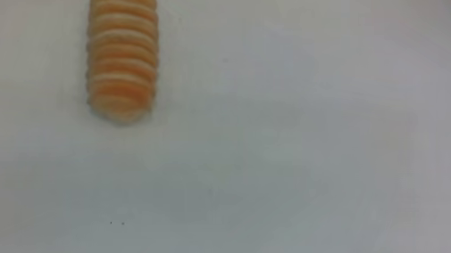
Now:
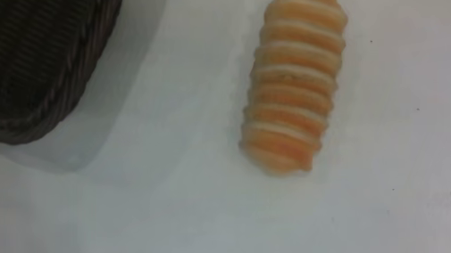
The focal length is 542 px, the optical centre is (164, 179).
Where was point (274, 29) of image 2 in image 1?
[98, 8]
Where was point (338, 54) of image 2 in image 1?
[153, 22]
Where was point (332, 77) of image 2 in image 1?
[153, 39]
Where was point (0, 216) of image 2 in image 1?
out of view
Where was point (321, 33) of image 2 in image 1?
[137, 6]
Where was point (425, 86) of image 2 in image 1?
[227, 44]
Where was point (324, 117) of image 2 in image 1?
[153, 67]
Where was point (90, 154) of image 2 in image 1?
out of view
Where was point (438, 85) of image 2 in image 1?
[236, 42]
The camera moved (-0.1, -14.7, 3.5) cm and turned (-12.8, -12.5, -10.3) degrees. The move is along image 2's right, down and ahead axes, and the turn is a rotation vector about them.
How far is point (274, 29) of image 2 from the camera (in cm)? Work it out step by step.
In image 1: (98, 8)
Lens distortion: small
Corrected for the turn = (98, 8) rotated by (12.8, 12.5, 10.3) degrees = (263, -138)
Shift in y = -138 - 29 = -167 px
Pixels from centre = -138 - 179 = -317 px
Depth = (focal length · move down - pixels from centre · move ahead) / shift = (542 · (-14.7) - (-317) · 3.5) / (-167) = (-7967.4 - (-1109.5)) / (-167) = -6857.9 / (-167) = 41.1 cm
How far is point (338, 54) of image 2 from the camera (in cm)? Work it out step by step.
In image 1: (153, 22)
Lens distortion: small
Corrected for the turn = (153, 22) rotated by (12.8, 12.5, 10.3) degrees = (322, -115)
Shift in y = -115 - 54 = -169 px
Pixels from centre = -115 - 179 = -294 px
Depth = (focal length · move down - pixels from centre · move ahead) / shift = (542 · (-14.7) - (-294) · 3.5) / (-169) = (-7967.4 - (-1029)) / (-169) = -6938.4 / (-169) = 41.1 cm
